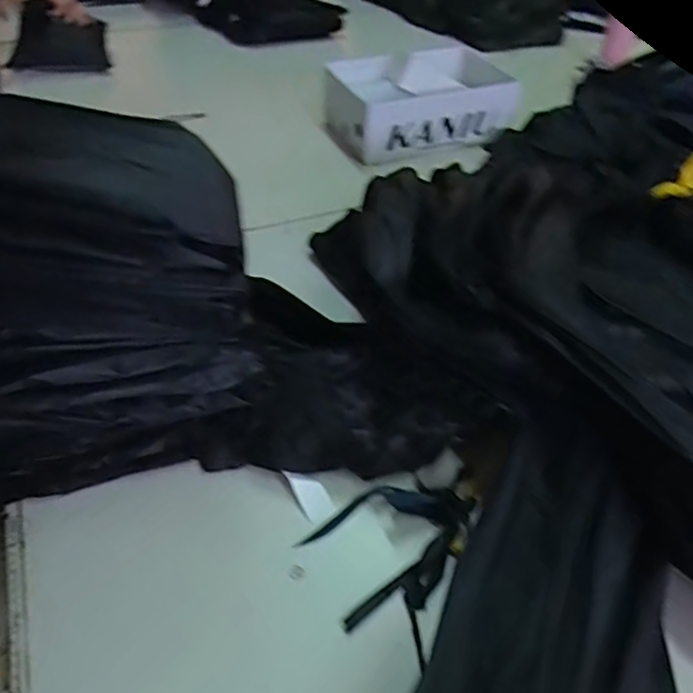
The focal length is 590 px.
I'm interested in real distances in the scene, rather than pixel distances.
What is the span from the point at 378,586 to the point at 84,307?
0.393 metres

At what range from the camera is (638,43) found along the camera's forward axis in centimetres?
160.8

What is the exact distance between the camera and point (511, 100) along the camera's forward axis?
4.287ft

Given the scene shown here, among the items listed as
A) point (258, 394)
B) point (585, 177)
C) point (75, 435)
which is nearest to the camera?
point (75, 435)

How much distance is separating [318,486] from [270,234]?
484 mm

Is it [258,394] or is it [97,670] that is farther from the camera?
[258,394]

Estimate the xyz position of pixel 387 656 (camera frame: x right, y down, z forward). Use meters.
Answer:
(0.036, 0.270, 0.515)

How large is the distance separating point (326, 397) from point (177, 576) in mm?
239

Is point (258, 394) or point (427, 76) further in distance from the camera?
point (427, 76)

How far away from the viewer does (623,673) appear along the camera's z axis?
436 mm

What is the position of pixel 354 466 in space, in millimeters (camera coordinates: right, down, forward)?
(9, 128, 633)

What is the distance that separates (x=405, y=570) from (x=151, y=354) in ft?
1.084

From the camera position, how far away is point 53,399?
55.5cm

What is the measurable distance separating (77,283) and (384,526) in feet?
1.286

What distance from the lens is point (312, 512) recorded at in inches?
24.33

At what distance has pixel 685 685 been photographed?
49.7 cm

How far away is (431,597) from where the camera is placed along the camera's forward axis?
553mm

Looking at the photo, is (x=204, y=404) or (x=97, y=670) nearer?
(x=97, y=670)

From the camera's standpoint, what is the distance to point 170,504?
0.622 m

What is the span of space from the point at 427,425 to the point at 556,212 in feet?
1.137

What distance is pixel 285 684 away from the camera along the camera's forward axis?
509 millimetres

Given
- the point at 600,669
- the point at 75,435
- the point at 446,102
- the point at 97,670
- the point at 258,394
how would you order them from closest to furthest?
1. the point at 600,669
2. the point at 97,670
3. the point at 75,435
4. the point at 258,394
5. the point at 446,102

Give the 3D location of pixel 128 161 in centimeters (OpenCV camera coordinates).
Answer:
(-22.0, -18.7, 59.7)
